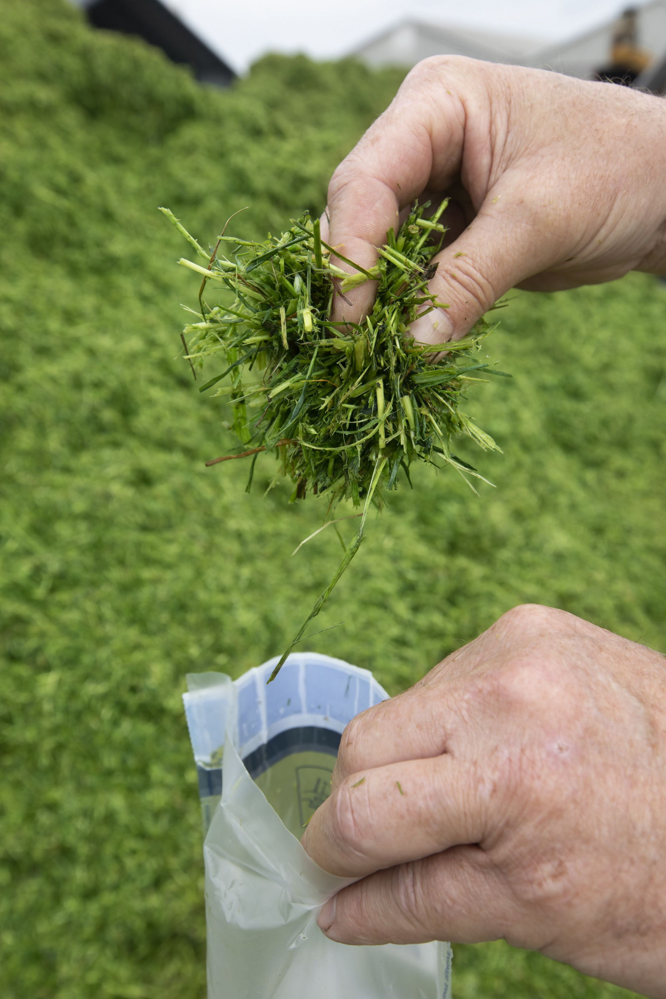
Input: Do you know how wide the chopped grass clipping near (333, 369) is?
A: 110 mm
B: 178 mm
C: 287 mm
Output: A
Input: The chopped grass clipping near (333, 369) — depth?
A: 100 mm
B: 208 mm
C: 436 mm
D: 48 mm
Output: B
